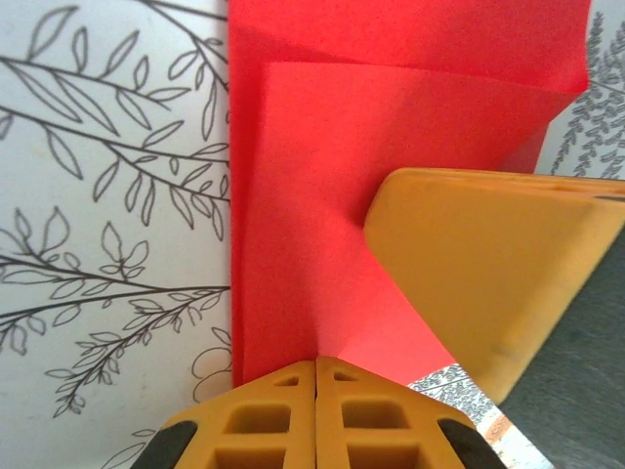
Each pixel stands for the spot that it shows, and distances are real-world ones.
Report the point-to-point distance between the spot at pixel (452, 42) and the spot at pixel (483, 94). Tell me briefly.
=> About 1.5 cm, straight-line.
please estimate depth for the spot at pixel (403, 286)
Tell me briefly.
=> About 7.2 cm.
Tell which is farther away: the spot at pixel (174, 230) or the spot at pixel (490, 46). Answer in a sentence.
=> The spot at pixel (490, 46) is deeper.
What distance separates the spot at pixel (308, 319) from the spot at pixel (174, 230)? Tell me briefly.
=> roughly 3.8 cm
What's the distance from my viewpoint to the spot at pixel (483, 94)? Tell me briefly.
=> Depth: 8.7 cm.
How far does the camera sit from the spot at pixel (308, 319)? Answer in a sentence.
=> That's 8.7 cm.
From the camera, how far is the spot at pixel (300, 143)? Tell me briefly.
=> Around 6.8 cm.
